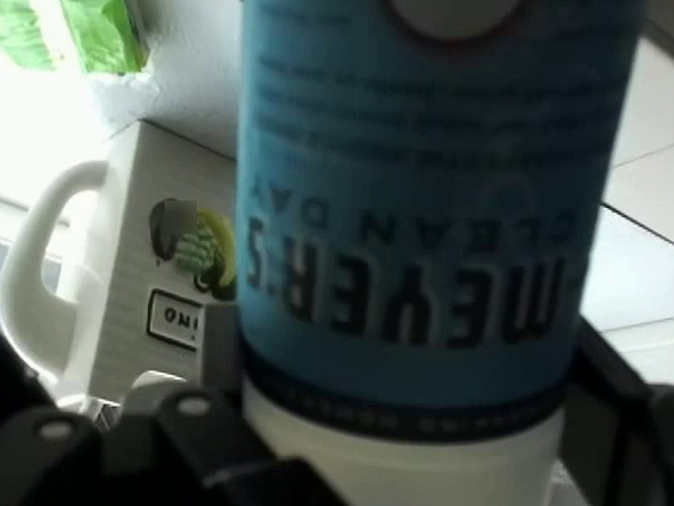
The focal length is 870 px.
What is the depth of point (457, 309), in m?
0.119
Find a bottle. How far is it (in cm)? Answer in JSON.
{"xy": [430, 111], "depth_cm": 11.0}
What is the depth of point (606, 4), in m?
0.108
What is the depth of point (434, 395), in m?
0.124
